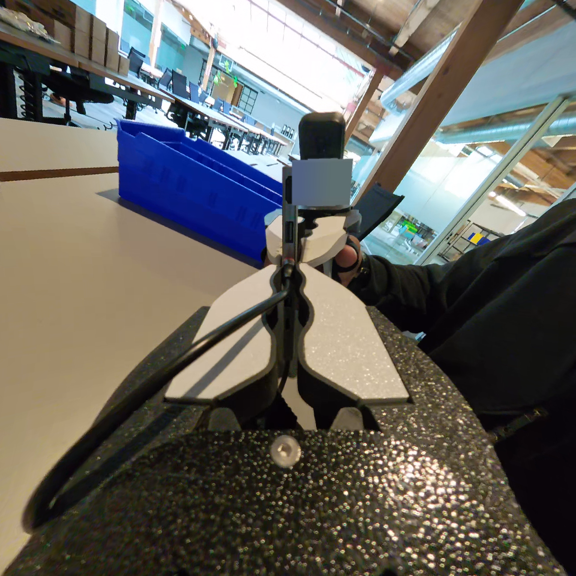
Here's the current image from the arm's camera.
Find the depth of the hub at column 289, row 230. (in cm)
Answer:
Roughly 14.9 cm.
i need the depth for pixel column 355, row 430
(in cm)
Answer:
Roughly 5.7 cm.
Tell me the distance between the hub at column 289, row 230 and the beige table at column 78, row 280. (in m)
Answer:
Roughly 0.202 m.
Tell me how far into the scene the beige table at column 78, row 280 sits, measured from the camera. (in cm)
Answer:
Roughly 21.6 cm.
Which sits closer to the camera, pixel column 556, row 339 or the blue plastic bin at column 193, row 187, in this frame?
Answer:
Pixel column 556, row 339.
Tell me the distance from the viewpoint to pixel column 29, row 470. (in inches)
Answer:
Roughly 4.6 in.
